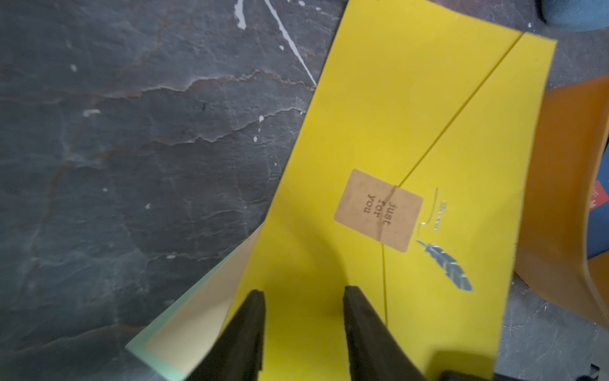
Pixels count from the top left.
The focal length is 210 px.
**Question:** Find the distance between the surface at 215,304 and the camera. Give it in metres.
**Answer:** 0.101 m

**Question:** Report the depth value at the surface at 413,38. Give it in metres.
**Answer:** 0.122 m

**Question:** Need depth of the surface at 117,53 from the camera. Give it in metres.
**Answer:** 0.079 m

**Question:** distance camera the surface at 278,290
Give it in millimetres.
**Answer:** 102 mm

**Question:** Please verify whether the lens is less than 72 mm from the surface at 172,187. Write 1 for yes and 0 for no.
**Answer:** 0

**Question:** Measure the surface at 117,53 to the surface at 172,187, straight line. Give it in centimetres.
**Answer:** 5.0 cm

